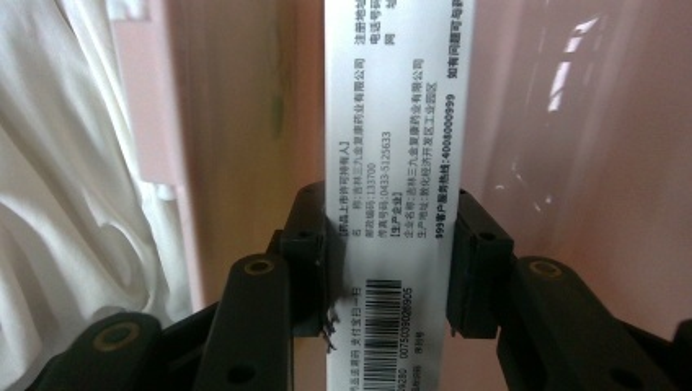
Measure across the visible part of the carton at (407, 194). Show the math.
Physical span: about 3.1 cm
Opposite edges: (325, 194), (459, 195)
Apparent span = sqrt((459 - 325)^2 + (195 - 194)^2) = 134 px
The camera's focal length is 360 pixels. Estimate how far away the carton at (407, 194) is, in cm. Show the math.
Distance = focal length * physical span / apparent span = 360 * 3.1 / 134 = 8.3 cm
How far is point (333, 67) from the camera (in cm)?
7.4
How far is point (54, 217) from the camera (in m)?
0.191
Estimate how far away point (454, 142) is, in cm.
7.8
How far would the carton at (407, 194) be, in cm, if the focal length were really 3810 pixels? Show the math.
Distance = focal length * physical span / apparent span = 3810 * 3.1 / 134 = 88.1 cm
